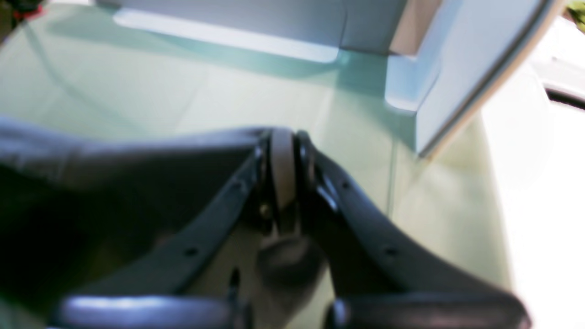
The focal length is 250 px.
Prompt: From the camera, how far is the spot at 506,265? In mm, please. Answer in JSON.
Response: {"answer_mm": 348}

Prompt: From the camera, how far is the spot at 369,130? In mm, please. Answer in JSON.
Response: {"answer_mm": 466}

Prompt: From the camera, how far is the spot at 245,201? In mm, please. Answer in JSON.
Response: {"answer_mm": 77}

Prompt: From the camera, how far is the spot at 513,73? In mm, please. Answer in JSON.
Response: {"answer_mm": 262}

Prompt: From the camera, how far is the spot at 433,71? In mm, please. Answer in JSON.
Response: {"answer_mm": 453}

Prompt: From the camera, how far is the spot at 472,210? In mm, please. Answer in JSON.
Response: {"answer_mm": 386}

